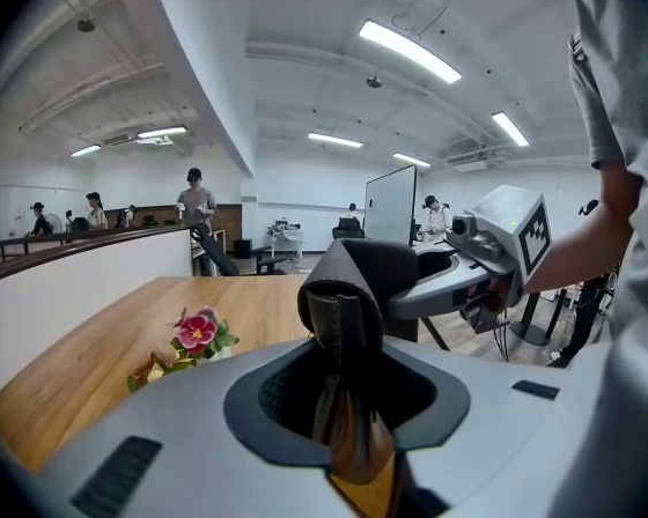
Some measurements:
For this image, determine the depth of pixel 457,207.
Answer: 411.0 centimeters
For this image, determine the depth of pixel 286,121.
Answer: 321.5 centimeters
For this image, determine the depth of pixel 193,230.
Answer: 129.0 centimeters
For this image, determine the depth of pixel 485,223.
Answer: 13.2 centimeters
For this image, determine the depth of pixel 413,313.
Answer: 13.6 centimeters
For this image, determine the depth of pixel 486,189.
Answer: 319.4 centimeters
